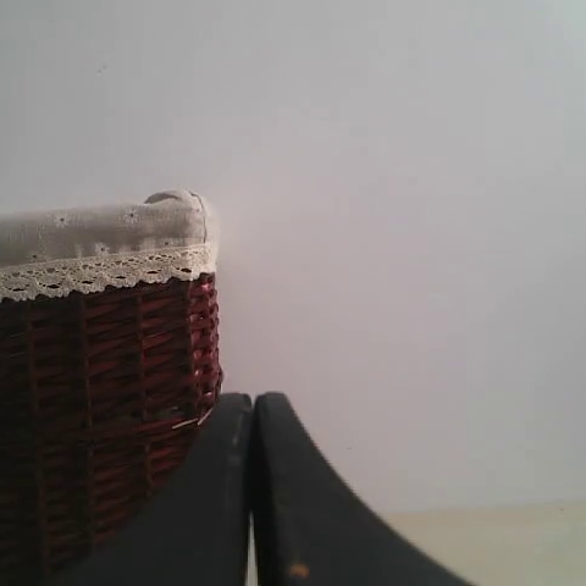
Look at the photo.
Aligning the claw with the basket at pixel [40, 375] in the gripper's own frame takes 6 inches to the left and 6 inches down.
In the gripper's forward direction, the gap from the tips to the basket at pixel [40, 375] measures 11 inches.
